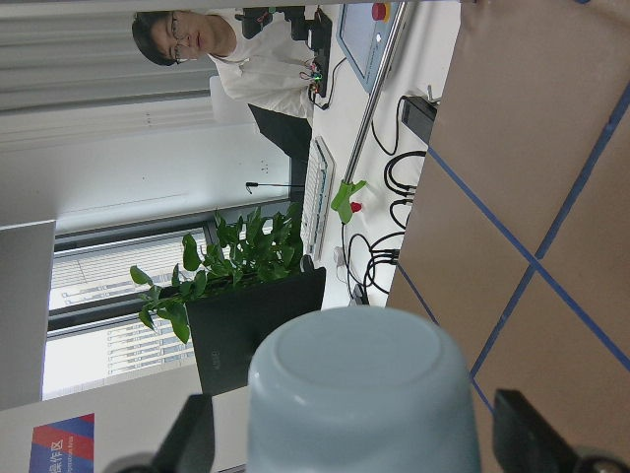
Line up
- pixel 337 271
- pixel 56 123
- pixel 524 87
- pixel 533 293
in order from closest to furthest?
pixel 524 87
pixel 533 293
pixel 337 271
pixel 56 123

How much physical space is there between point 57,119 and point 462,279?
3338 millimetres

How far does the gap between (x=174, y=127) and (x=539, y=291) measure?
3366 millimetres

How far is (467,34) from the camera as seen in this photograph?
53.4 centimetres

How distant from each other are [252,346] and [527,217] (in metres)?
0.804

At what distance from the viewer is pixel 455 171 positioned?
23.99 inches

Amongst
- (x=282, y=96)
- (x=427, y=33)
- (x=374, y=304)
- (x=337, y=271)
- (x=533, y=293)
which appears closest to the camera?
(x=533, y=293)

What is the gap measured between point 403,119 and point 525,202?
353 mm

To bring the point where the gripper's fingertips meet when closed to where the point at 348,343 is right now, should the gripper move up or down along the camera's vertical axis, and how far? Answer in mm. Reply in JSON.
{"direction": "up", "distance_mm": 28}

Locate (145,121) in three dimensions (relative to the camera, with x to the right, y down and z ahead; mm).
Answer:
(-1263, -843, 3364)

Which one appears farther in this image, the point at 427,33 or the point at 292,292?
the point at 292,292

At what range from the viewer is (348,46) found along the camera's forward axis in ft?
3.142

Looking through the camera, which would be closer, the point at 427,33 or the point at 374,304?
the point at 427,33

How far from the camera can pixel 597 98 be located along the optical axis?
39.5 cm

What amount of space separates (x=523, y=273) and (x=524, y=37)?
0.251 metres

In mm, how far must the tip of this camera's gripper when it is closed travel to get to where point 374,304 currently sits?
968

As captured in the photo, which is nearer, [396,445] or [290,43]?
[396,445]

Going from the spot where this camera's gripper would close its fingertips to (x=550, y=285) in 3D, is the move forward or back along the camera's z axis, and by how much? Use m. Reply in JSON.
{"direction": "forward", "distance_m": 0.326}

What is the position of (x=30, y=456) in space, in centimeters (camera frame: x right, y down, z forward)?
(-139.9, 107.3, 221.2)

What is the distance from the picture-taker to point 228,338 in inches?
42.41

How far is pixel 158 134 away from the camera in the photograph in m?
3.463

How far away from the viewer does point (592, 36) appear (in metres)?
0.388

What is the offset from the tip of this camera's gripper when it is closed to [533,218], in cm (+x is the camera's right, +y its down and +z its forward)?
(22.0, -7.7, 33.1)

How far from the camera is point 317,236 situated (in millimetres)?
1458

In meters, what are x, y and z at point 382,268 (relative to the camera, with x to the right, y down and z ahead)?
(0.143, 0.070, 1.000)

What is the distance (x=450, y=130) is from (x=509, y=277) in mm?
203

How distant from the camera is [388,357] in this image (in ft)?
0.395
